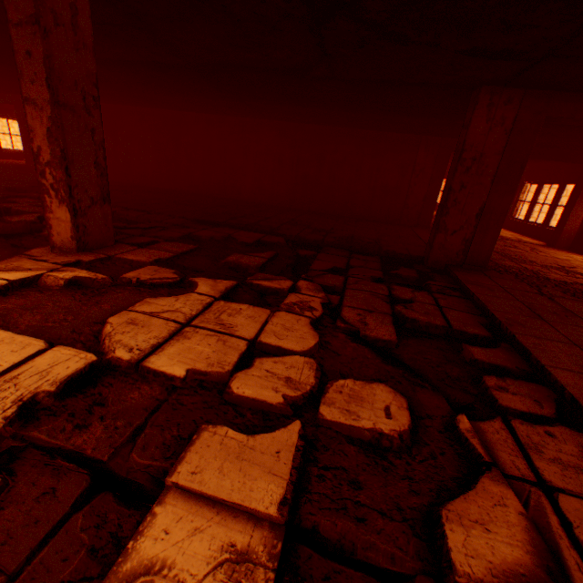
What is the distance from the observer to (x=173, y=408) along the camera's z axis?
162 cm

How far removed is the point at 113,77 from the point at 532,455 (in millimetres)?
9271

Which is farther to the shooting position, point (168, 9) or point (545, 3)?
point (168, 9)

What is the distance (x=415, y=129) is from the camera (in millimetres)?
7961

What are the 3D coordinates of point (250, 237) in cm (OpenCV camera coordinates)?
(-78, -102, 548)

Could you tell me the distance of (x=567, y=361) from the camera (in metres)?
2.42

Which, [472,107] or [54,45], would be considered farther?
[472,107]

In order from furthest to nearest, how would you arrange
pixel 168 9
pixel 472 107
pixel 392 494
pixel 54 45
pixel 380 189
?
pixel 380 189 → pixel 472 107 → pixel 168 9 → pixel 54 45 → pixel 392 494

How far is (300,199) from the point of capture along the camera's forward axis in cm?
1025

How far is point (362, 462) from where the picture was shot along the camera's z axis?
1.48 meters

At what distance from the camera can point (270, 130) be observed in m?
9.71

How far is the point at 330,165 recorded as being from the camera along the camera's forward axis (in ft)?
31.7

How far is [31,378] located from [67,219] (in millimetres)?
2526

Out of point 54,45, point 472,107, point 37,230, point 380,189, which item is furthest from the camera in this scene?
point 380,189

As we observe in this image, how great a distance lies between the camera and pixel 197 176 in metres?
10.8

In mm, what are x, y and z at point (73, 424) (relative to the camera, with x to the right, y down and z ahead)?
(-1093, 664, 1460)

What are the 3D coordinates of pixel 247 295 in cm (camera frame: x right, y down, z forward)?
(-48, 4, 316)

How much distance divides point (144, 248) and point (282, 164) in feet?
23.7

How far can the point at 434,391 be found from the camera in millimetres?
2029

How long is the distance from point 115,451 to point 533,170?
15.6 metres

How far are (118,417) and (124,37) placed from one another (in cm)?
531

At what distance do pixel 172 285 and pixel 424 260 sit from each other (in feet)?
14.3

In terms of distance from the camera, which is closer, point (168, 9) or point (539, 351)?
point (539, 351)
